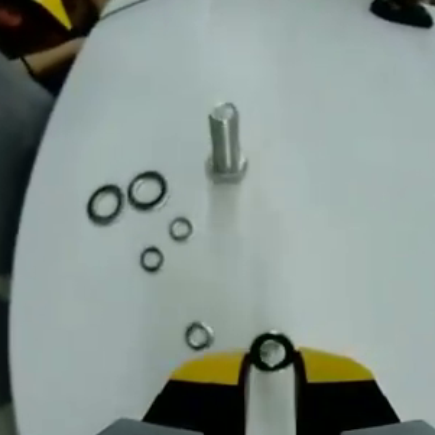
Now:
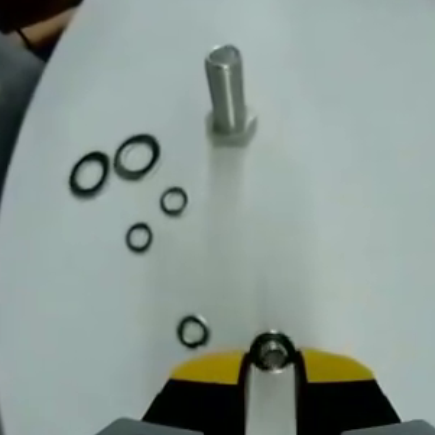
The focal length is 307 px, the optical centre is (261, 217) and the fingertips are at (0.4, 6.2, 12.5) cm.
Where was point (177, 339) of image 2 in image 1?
[184, 343]
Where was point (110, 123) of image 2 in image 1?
[120, 158]
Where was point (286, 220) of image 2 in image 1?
[275, 244]
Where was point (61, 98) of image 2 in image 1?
[74, 134]
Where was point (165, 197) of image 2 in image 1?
[173, 225]
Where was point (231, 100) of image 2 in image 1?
[229, 147]
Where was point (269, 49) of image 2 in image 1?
[259, 97]
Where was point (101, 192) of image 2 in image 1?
[117, 220]
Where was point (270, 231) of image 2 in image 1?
[262, 253]
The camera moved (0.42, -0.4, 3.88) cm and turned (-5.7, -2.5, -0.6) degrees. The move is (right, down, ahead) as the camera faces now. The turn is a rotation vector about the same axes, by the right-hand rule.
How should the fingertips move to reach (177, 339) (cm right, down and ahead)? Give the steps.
Match in image 1: (184, 343)
Lens distortion: significant, but it mostly cancels in the depth
Without the rotation = (184, 343) rotated by (5.7, 2.5, 0.6) degrees = (199, 307)
Parallax in y = 307 - 339 = -32 px
Pixels from centre = 307 - 217 = 90 px
Depth = (focal length × move down - pixels from centre × move ahead) / parallax = (307 × (-0.4) - 90 × 3.88) / (-32) = (-122.8 - 349.2) / (-32) = -472 / (-32) = 14.8 cm
Right of the camera ≈ -4.4 cm
Down from the camera ≈ 6.4 cm
Offset = (right, down, depth) - fingertips = (-4.4, 6.4, 14.8) - (0.4, 6.2, 12.5) = (-4.8, 0.2, 2.3) cm
Would closing now pinch that exact spot? no
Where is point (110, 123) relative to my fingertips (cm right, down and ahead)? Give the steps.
Match in image 1: (120, 158)
Lens distortion: too large to triangulate
Depth ≈ 20.4 cm
Right of the camera ≈ -11.4 cm
Down from the camera ≈ -7.1 cm
Offset = (right, down, depth) - fingertips = (-11.4, -7.1, 20.4) - (0.4, 6.2, 12.5) = (-11.8, -13.3, 7.9) cm
Would closing now pinch that exact spot? no
